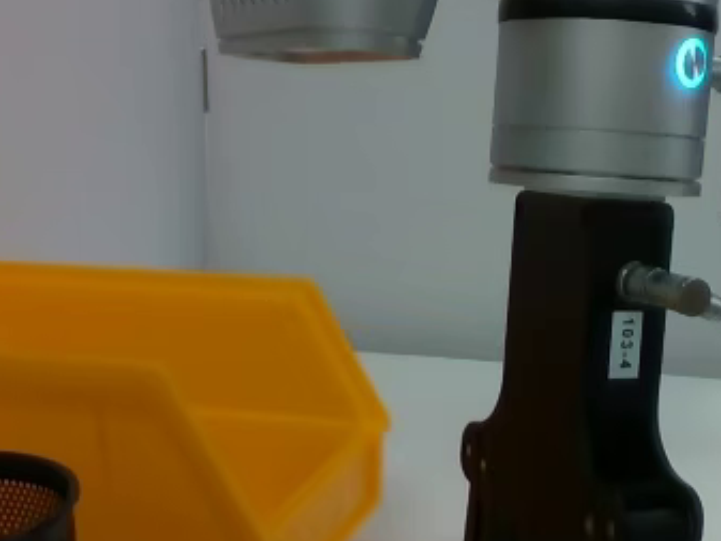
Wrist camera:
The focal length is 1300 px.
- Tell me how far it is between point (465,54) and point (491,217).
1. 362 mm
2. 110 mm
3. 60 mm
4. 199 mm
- 2
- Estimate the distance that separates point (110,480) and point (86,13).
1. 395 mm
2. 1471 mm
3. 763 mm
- 1
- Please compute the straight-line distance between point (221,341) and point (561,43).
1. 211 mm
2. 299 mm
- 2
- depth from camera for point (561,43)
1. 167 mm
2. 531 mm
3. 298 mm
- 3
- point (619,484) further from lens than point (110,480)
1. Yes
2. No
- 2
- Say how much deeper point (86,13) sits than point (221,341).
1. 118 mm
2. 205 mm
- 2
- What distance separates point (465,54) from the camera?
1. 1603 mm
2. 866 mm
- 2
